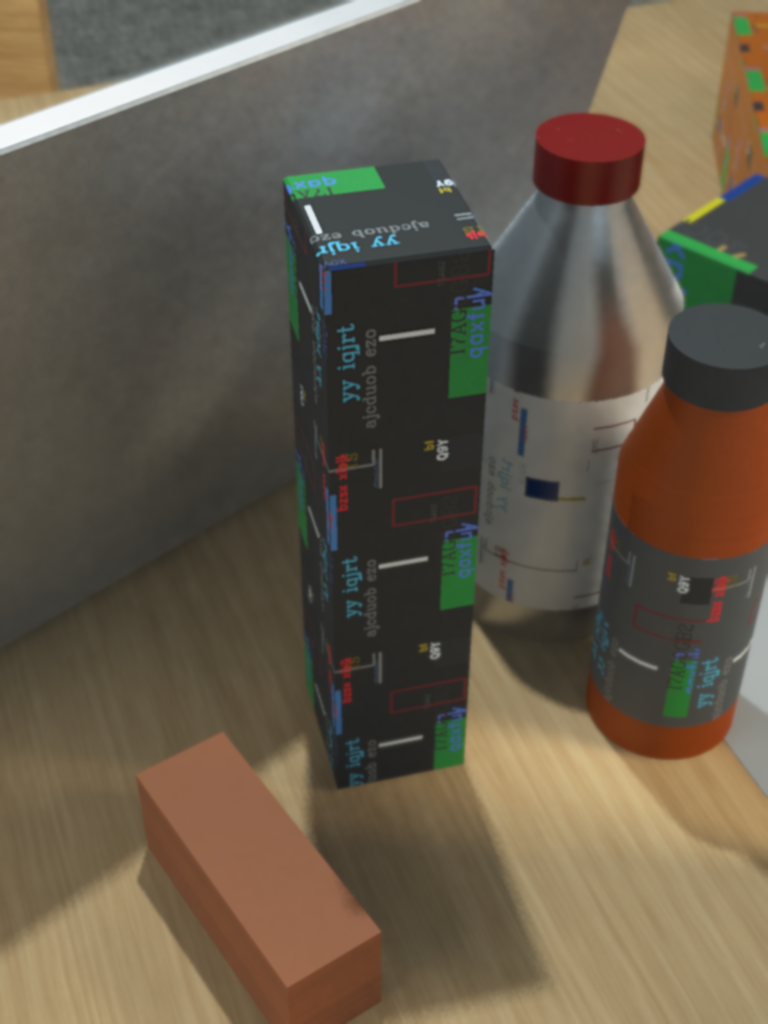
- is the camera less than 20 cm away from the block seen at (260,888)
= Nope
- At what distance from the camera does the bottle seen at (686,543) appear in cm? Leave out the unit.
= 38.4
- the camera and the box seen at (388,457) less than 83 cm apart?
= Yep
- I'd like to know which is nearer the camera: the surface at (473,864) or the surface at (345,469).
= surface at (345,469)
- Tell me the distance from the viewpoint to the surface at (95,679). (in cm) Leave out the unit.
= 46.5
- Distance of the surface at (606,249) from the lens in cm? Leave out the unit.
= 39.9
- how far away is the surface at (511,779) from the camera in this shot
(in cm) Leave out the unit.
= 43.5
